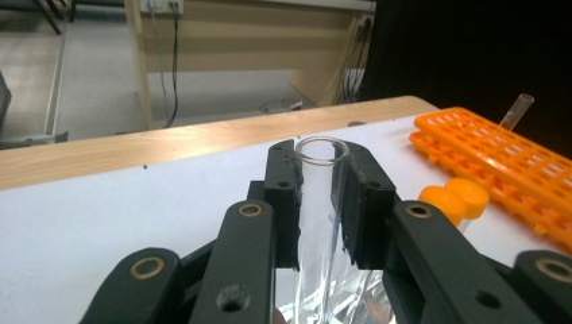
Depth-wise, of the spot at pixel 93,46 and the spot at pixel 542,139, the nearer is the spot at pixel 542,139.
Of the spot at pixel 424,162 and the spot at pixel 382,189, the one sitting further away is the spot at pixel 424,162.
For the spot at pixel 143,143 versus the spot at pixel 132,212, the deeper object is the spot at pixel 143,143.
